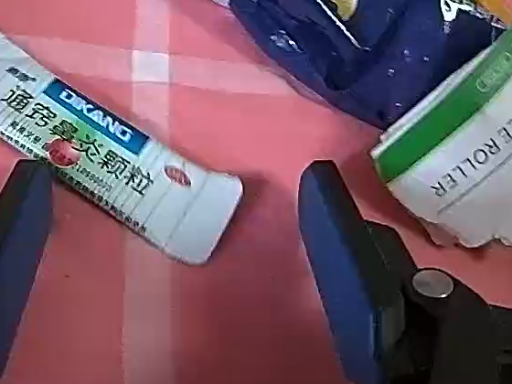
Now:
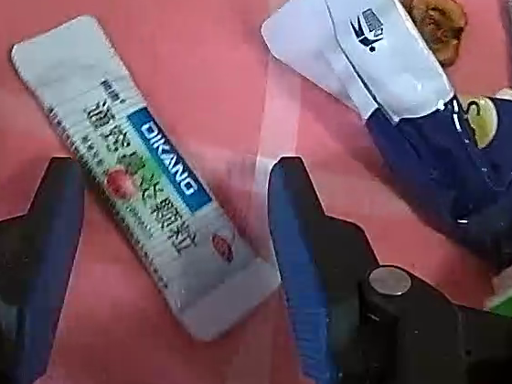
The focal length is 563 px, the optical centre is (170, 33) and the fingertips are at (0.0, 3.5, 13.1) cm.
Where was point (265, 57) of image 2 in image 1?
out of view
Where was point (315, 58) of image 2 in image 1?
out of view
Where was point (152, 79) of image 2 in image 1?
[34, 4]
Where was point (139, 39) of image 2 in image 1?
out of view
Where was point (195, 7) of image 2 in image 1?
out of view
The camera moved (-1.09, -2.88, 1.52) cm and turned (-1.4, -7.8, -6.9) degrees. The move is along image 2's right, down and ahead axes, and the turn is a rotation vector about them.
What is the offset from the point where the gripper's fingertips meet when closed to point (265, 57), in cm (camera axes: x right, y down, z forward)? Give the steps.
Match in image 1: out of view, so can't triangulate
Estimated depth ≈ 15.2 cm
Right of the camera = (x − centre x) × depth / focal length = (265 − 170) × 15.2 / 563 = 2.6 cm
Down from the camera = (y − centre y) × depth / focal length = (57 − 33) × 15.2 / 563 = 0.6 cm
From the fingertips = (right, down, depth) − fingertips = (2.6, 0.6, 15.2) − (0.0, 3.5, 13.1) = (2.6, -2.9, 2.1) cm
Would the fingertips close on that exact spot? no
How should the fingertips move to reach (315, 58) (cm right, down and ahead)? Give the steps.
Match in image 1: out of view, so can't triangulate
Estimated depth ≈ 13.8 cm
Right of the camera = (x − centre x) × depth / focal length = (315 − 170) × 13.8 / 563 = 3.6 cm
Down from the camera = (y − centre y) × depth / focal length = (58 − 33) × 13.8 / 563 = 0.6 cm
From the fingertips = (right, down, depth) − fingertips = (3.6, 0.6, 13.8) − (0.0, 3.5, 13.1) = (3.6, -2.9, 0.7) cm
Would the fingertips close on that exact spot? no
